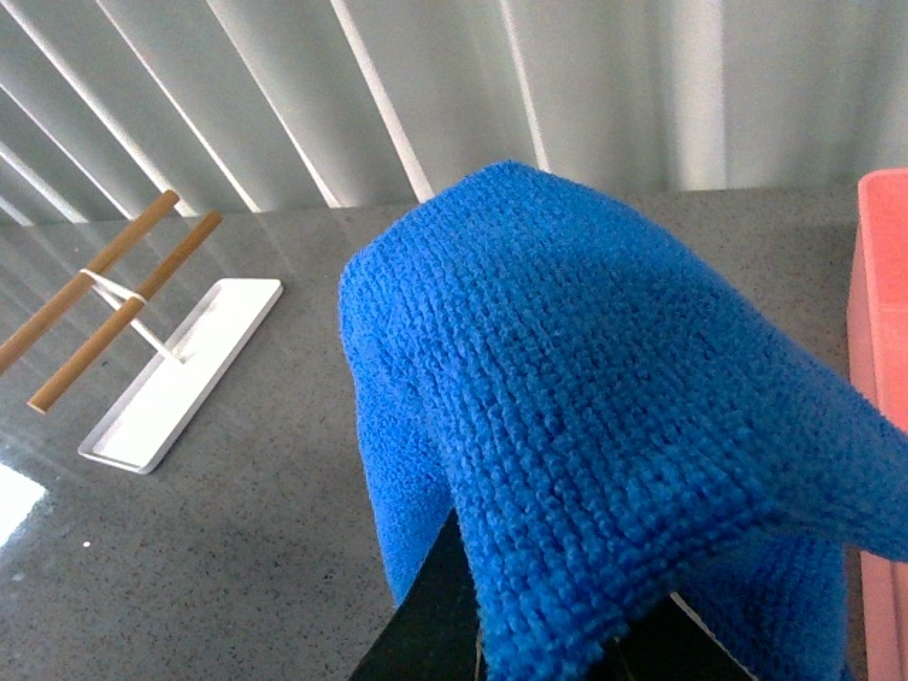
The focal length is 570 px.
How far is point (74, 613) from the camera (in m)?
0.44
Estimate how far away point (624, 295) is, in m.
0.08
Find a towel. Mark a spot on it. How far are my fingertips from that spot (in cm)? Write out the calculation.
Where the fingertips would meet: at (498, 474), depth ≈ 10.0 cm
Towel: at (595, 382), depth ≈ 6.7 cm
Forward = object depth - fingertip depth = 6.7 - 10.0 = -3.3 cm
Right of the fingertips ≈ 0.9 cm
Down from the fingertips ≈ -1.8 cm
Distance = √(forward² + right² + down²) = √((-3.3)² + 0.9² + (-1.8)²) = 3.9 cm
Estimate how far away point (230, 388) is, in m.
0.57
